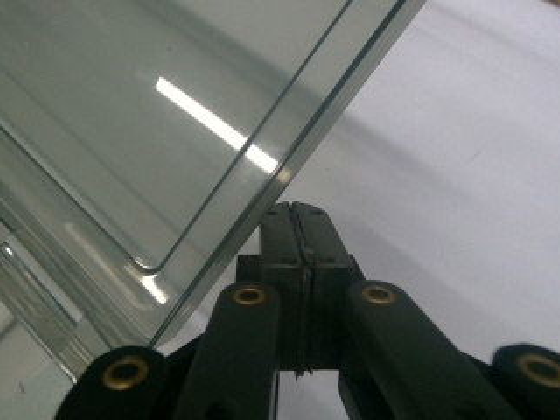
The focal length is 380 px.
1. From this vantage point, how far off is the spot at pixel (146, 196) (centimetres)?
12.9 cm.
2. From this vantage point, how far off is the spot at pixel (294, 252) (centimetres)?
8.2 cm.
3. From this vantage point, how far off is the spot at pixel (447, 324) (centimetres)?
12.0 cm.
